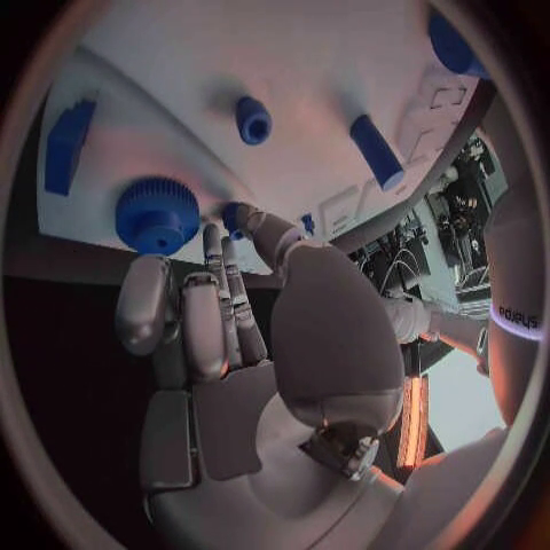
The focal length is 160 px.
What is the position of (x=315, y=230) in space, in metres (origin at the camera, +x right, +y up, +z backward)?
(0.076, 0.060, -0.251)

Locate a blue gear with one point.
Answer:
(157, 213)

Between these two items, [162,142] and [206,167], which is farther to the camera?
[206,167]

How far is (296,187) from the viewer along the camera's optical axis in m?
0.134

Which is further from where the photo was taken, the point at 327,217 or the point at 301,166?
the point at 327,217

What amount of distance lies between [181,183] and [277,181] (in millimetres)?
74

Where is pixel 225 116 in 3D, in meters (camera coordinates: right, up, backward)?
(-0.022, 0.060, -0.056)

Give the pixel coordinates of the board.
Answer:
[288,69]

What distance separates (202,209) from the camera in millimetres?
115

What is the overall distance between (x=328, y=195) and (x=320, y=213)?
0.121ft

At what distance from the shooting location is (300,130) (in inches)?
2.99

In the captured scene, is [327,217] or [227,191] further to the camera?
[327,217]

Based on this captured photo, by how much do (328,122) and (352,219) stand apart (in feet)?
0.727

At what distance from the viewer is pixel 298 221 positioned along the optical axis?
205 mm

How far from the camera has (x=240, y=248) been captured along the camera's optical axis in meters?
0.206

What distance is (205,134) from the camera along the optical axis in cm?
6.1

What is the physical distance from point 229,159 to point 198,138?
0.075 feet

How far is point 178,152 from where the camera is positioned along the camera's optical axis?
6.5 centimetres

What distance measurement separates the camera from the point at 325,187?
152mm
